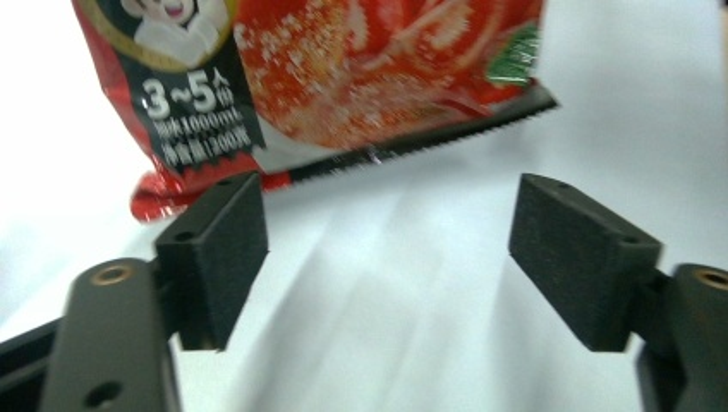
<question>Can you tell how far the surface at (519, 57) is from the camera?</question>
<answer>It's roughly 5.3 in from the lens.</answer>
<question>How far does the surface at (127, 268) lie from the point of view of this shot?</question>
<answer>2.7 in, roughly.</answer>
<question>So how far away from us is the surface at (163, 67) in this picture?</question>
<answer>About 4.2 in from the camera.</answer>
